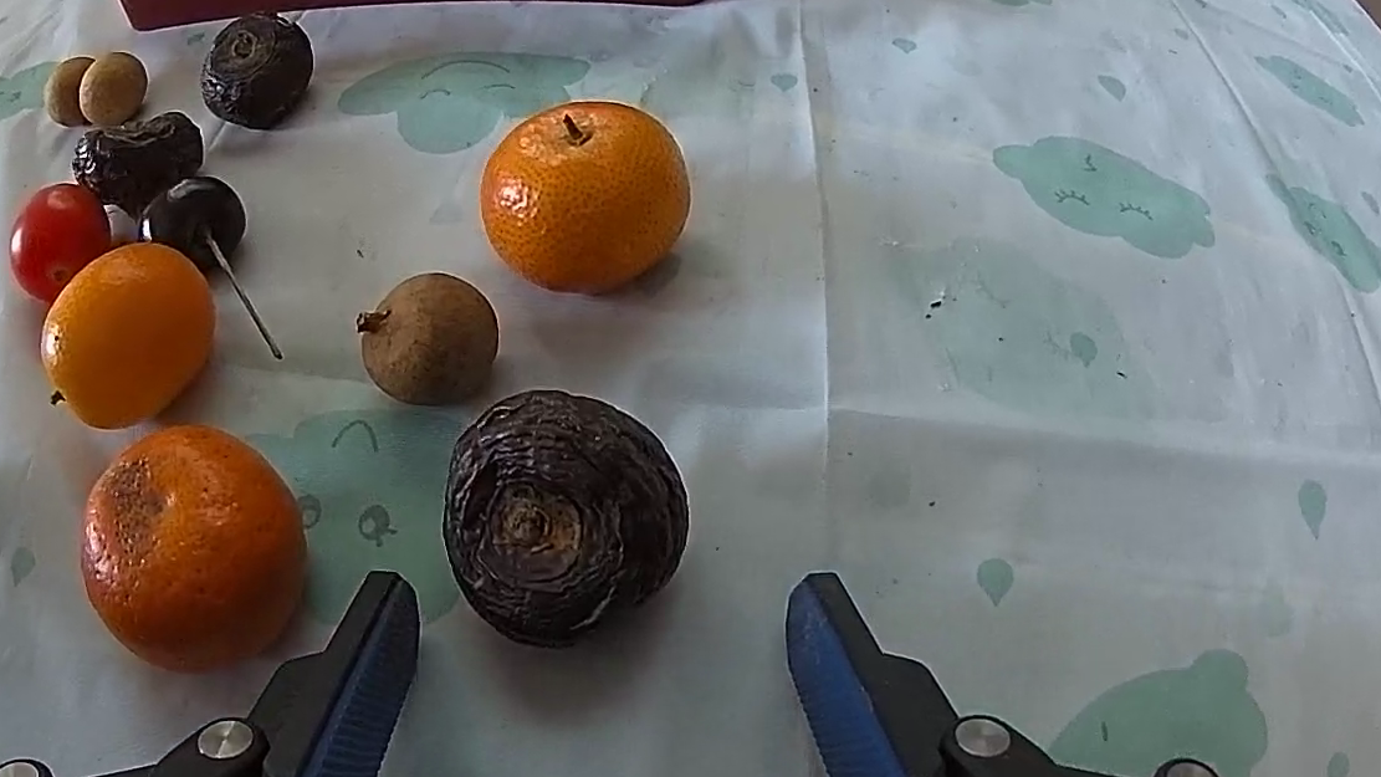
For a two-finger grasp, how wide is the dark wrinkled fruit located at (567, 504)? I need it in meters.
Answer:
0.037 m
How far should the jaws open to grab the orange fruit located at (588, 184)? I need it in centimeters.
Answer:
4.1 cm
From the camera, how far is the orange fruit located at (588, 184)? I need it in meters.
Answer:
0.138 m
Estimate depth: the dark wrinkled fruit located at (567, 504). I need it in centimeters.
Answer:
11.2 cm
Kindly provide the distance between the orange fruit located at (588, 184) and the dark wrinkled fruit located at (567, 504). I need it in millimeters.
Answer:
60 mm
